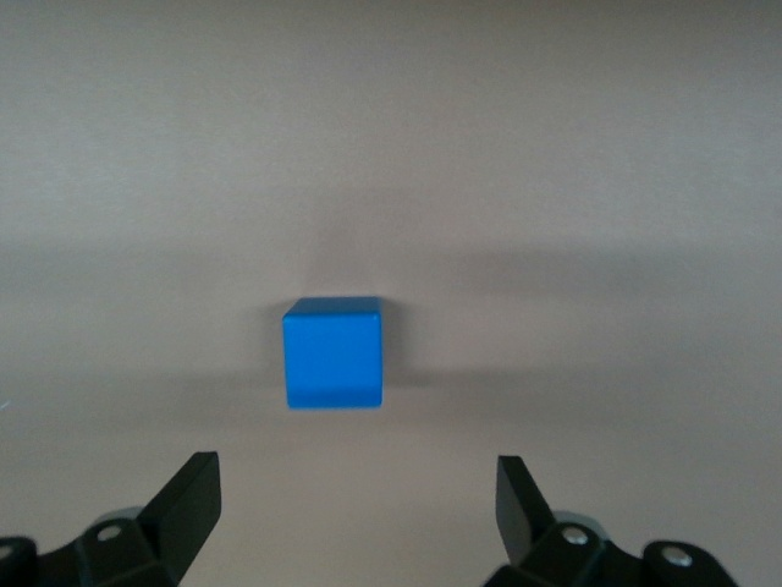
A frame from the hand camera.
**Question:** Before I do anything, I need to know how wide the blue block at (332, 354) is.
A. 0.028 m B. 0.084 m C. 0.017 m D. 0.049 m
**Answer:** D. 0.049 m

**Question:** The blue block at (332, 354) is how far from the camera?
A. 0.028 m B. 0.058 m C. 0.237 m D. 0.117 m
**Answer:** C. 0.237 m

